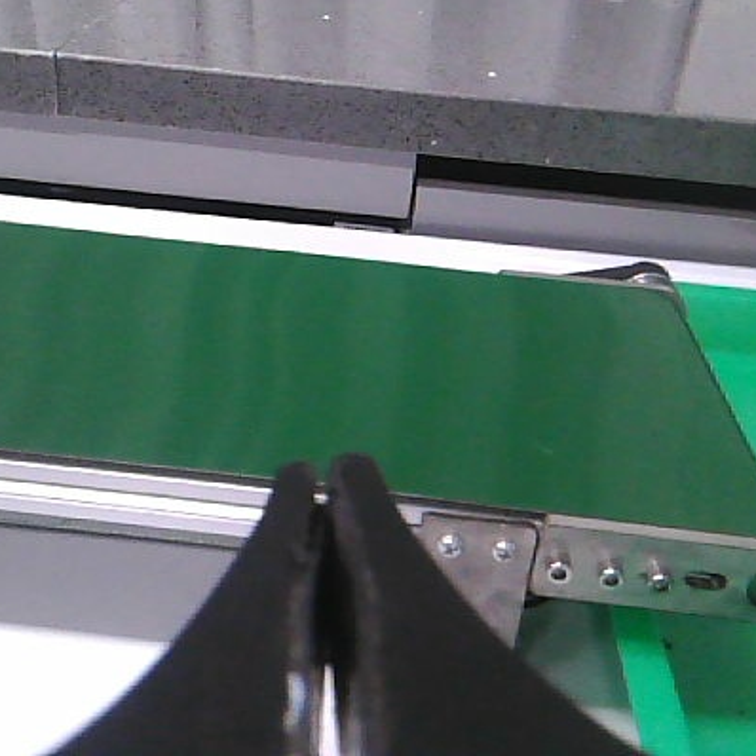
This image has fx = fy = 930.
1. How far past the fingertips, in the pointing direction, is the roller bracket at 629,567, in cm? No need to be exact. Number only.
13
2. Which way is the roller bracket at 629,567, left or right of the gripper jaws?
right
